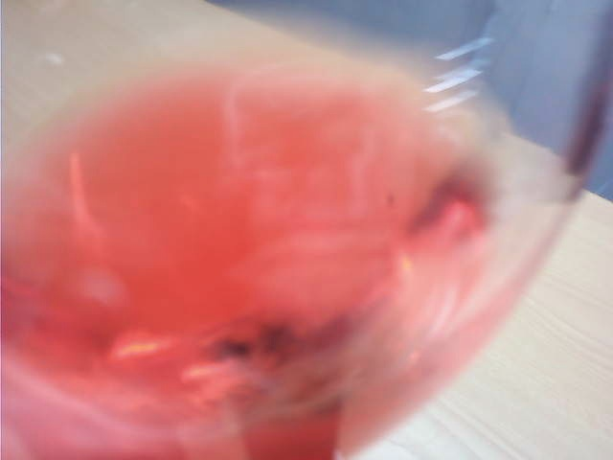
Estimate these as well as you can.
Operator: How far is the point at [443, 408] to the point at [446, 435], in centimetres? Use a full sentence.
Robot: The actual distance between the point at [443, 408] and the point at [446, 435] is close to 1.6 cm.
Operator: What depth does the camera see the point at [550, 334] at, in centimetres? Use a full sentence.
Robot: The picture puts the point at [550, 334] at a depth of 32.1 cm.
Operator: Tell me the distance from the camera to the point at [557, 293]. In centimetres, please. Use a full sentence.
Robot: The z-distance from the camera to the point at [557, 293] is 35.4 cm.
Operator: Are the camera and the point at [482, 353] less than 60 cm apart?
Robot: yes
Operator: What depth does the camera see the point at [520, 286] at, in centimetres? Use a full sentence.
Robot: The point at [520, 286] is at a depth of 35.3 cm.
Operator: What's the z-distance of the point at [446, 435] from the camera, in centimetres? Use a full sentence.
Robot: The point at [446, 435] lies at roughly 25.4 cm from the camera.
